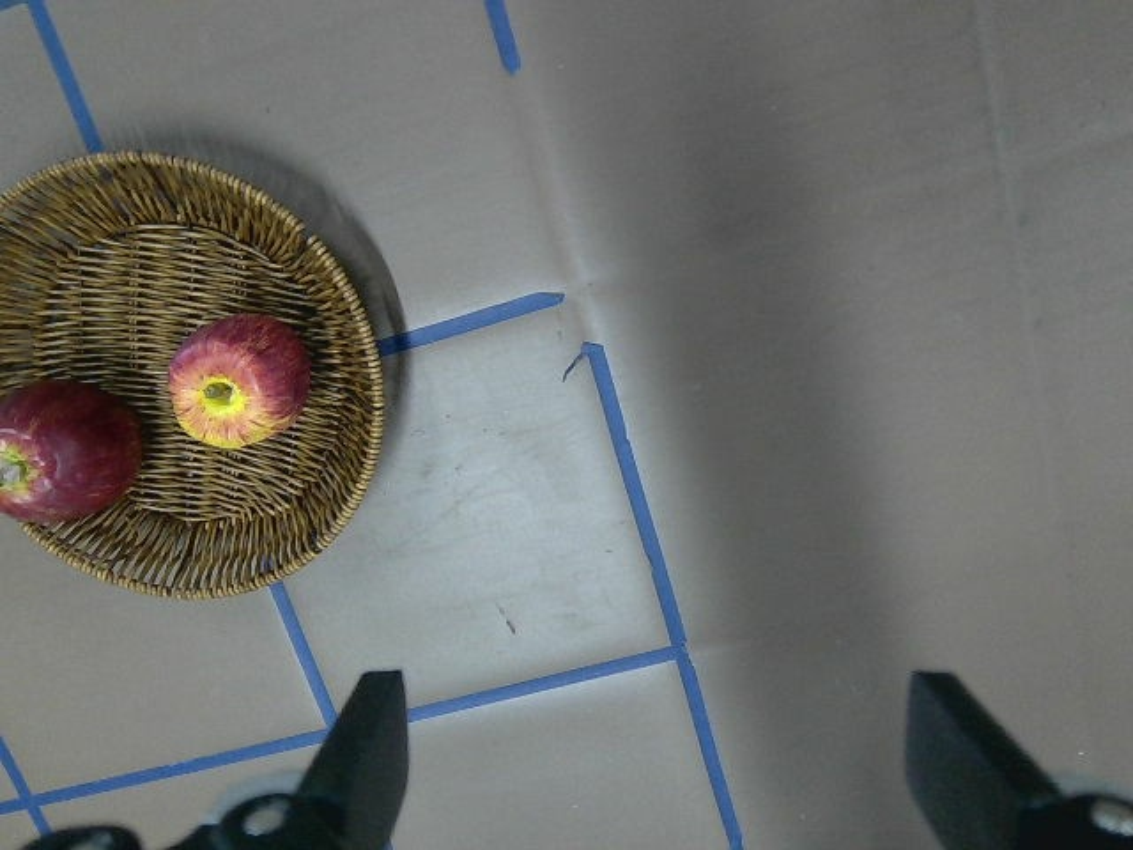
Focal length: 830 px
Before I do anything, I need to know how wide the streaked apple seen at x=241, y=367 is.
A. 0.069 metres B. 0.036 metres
A
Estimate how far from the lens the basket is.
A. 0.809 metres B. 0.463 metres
B
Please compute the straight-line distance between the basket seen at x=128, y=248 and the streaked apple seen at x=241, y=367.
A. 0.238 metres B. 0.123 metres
B
